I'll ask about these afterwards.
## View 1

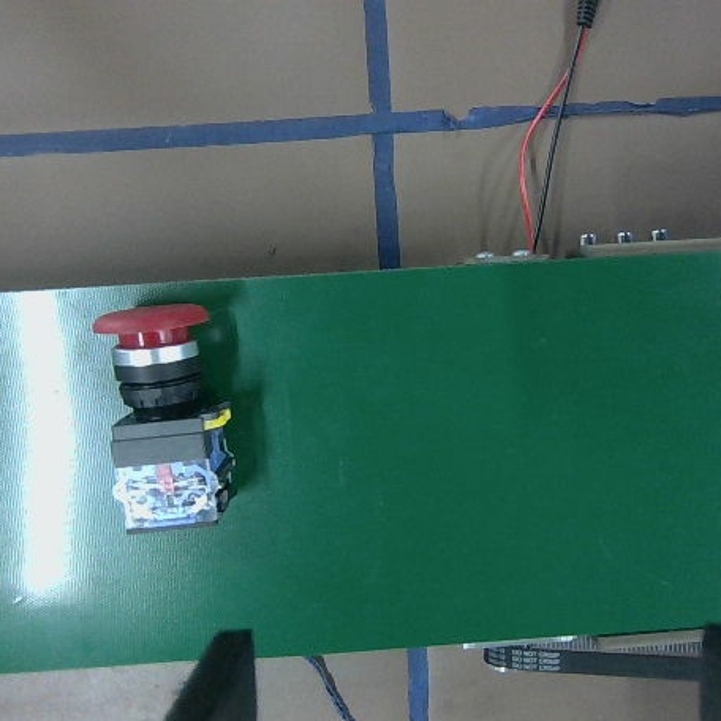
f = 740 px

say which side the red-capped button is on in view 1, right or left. left
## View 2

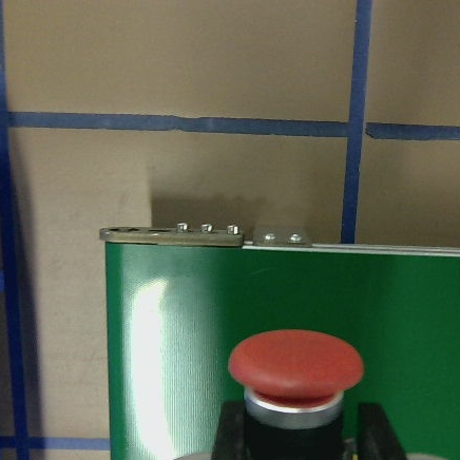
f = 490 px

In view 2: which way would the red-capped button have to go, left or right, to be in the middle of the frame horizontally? left
